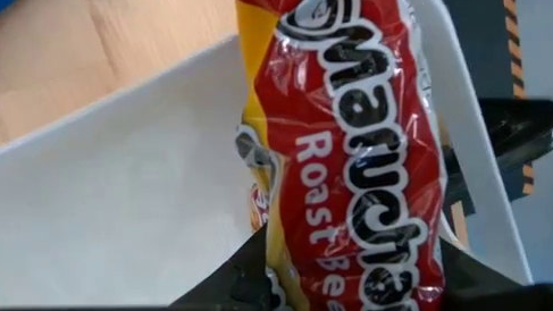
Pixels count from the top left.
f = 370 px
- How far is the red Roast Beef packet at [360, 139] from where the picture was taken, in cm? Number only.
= 6.2
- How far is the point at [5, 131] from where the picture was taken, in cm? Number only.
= 14.8
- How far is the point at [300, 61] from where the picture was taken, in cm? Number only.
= 6.4
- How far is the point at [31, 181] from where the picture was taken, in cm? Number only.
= 15.1
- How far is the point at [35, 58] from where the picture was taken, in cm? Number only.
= 14.7
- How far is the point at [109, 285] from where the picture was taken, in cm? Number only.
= 16.0
